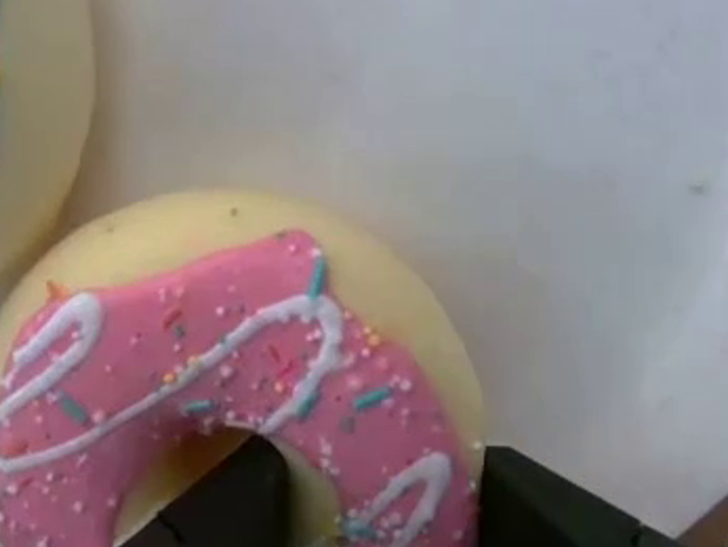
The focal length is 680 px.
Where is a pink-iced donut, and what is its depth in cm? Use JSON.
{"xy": [247, 339], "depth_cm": 9.0}
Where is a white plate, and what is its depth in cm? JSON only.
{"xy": [636, 139], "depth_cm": 9.5}
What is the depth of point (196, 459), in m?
0.101
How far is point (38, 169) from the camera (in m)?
0.091
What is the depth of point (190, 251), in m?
0.091
